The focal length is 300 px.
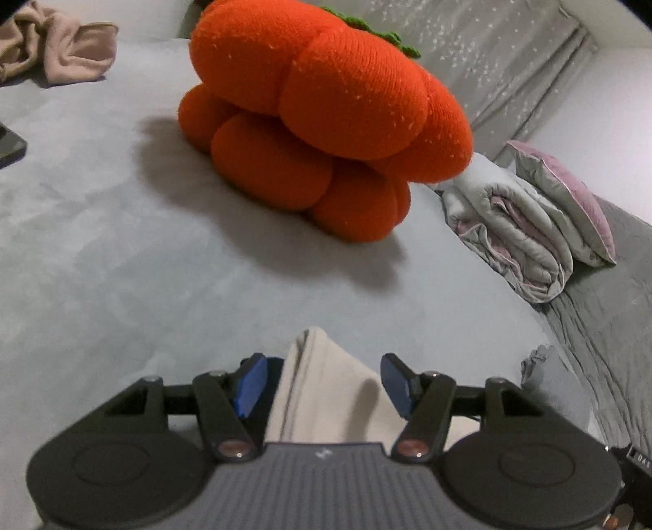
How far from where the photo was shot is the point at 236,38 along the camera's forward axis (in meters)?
0.170

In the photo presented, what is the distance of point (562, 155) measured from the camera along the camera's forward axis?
136.5 centimetres

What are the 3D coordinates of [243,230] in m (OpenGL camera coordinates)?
(-0.069, 0.052, -0.263)

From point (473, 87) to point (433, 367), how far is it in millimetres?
2202

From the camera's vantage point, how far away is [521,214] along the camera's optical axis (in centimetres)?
77.3

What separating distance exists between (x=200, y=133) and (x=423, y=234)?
47.6 cm

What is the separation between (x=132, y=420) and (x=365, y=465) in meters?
0.058

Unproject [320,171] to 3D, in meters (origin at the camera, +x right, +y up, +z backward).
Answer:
(-0.001, 0.119, -0.293)

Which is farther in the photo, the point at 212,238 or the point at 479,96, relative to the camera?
the point at 479,96

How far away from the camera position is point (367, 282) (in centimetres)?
32.6

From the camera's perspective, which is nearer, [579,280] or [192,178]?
[192,178]

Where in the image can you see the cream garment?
[326,391]

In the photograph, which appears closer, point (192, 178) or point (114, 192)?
point (114, 192)

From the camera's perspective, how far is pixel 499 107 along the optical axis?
165.1 cm

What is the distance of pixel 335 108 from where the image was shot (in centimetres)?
20.0

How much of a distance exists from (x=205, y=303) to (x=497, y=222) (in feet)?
2.885

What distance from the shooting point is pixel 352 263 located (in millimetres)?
335

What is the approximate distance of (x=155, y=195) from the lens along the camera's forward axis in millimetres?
224
